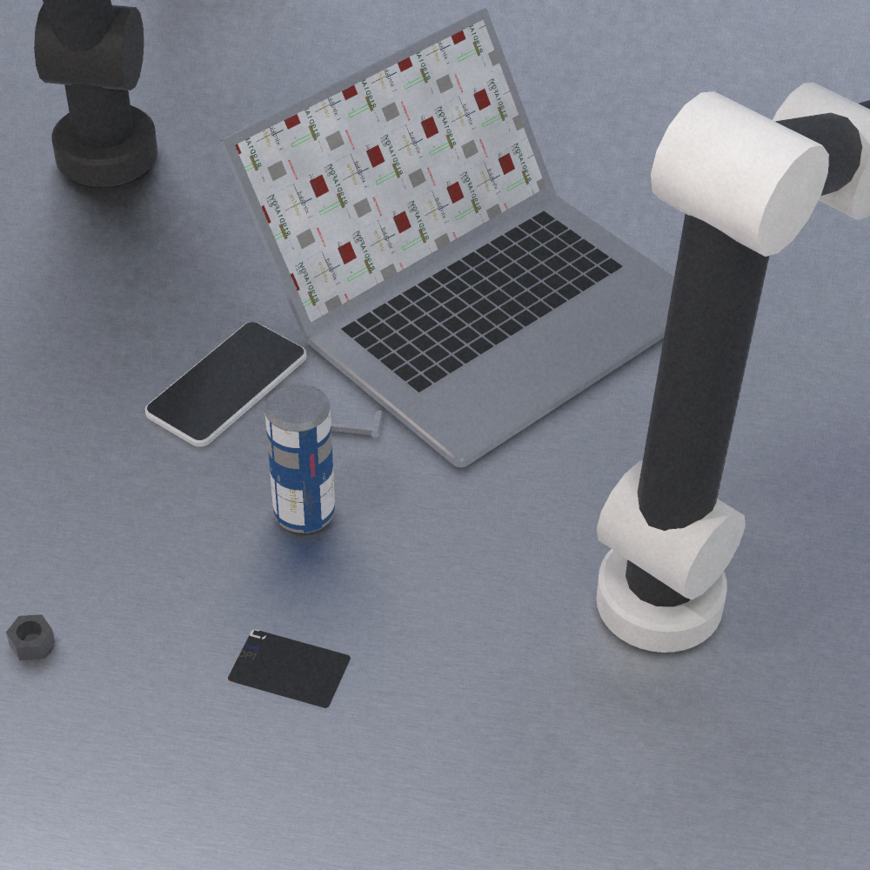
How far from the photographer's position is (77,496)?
1607mm

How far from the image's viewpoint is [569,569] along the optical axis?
1.554 metres

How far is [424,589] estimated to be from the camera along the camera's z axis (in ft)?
5.047

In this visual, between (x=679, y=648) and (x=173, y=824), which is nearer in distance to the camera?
(x=173, y=824)

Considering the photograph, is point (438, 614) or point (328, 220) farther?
point (328, 220)

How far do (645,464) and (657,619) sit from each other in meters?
0.144

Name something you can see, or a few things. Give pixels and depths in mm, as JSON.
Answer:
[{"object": "can", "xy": [300, 458], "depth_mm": 1506}, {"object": "card", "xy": [290, 668], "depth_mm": 1480}]

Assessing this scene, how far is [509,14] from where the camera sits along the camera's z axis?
2.119m

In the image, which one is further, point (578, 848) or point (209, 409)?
point (209, 409)

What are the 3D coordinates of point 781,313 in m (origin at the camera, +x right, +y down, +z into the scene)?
(0.332, -0.116, 1.774)

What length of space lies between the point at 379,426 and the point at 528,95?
0.528 m

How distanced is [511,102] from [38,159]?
0.499 metres

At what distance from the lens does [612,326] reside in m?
1.742

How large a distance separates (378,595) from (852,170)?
1.673 feet

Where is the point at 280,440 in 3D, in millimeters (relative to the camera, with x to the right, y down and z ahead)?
(-125, 5, 1496)

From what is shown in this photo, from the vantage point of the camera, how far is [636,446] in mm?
1652

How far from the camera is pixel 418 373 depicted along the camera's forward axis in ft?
5.568

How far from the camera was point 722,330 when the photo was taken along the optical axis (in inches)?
50.20
